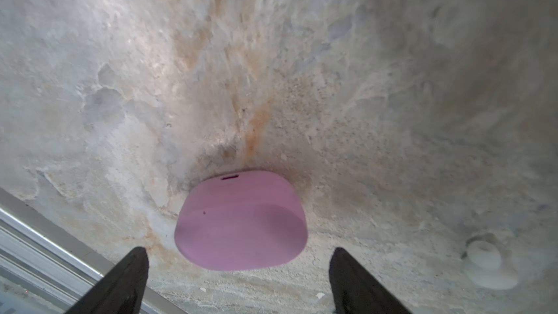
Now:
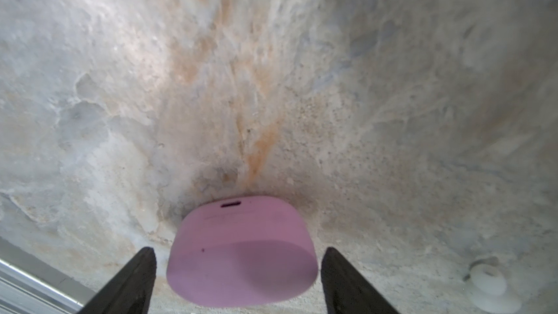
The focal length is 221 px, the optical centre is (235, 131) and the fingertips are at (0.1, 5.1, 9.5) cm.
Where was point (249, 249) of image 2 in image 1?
[244, 211]
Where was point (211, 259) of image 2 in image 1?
[212, 220]
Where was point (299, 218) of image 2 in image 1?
[292, 190]
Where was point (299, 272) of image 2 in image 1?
[292, 236]
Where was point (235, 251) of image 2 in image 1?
[232, 214]
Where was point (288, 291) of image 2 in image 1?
[283, 255]
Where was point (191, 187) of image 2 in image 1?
[196, 164]
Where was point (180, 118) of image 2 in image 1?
[184, 100]
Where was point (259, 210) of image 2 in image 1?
[255, 181]
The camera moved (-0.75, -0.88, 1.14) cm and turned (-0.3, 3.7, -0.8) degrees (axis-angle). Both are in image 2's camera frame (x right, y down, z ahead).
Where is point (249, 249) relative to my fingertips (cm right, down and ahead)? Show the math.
Match in image 1: (244, 211)
Lens distortion: small
Corrected for the turn = (244, 211) rotated by (0.3, -3.7, 0.8) degrees = (229, 210)
Parallax in y = 210 - 249 = -39 px
Pixels from centre = 210 - 131 = 79 px
Depth = (focal length × move down - pixels from centre × move ahead) / parallax = (221 × (-0.88) - 79 × 1.14) / (-39) = (-194.48 - 90.06) / (-39) = -284.54 / (-39) = 7.3 cm
Right of the camera ≈ 0.5 cm
Down from the camera ≈ 3.6 cm
From the fingertips = (right, down, depth) - fingertips = (0.5, 3.6, 7.3) - (0.1, 5.1, 9.5) = (0.4, -1.5, -2.2) cm
If I closed now, would that point be between the fingertips? no
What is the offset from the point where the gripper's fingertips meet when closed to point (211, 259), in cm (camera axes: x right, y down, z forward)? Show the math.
Match in image 1: (212, 220)
Lens distortion: small
Corrected for the turn = (212, 220) rotated by (0.3, -3.7, 0.8) degrees = (196, 219)
Parallax in y = 219 - 259 = -40 px
Pixels from centre = 219 - 131 = 88 px
Depth = (focal length × move down - pixels from centre × move ahead) / parallax = (221 × (-0.88) - 88 × 1.14) / (-40) = (-194.48 - 100.32) / (-40) = -294.8 / (-40) = 7.4 cm
Right of the camera ≈ -0.8 cm
Down from the camera ≈ 4.0 cm
From the fingertips = (right, down, depth) - fingertips = (-0.8, 4.0, 7.4) - (0.1, 5.1, 9.5) = (-0.9, -1.1, -2.1) cm
If I closed now, would that point be between the fingertips? no
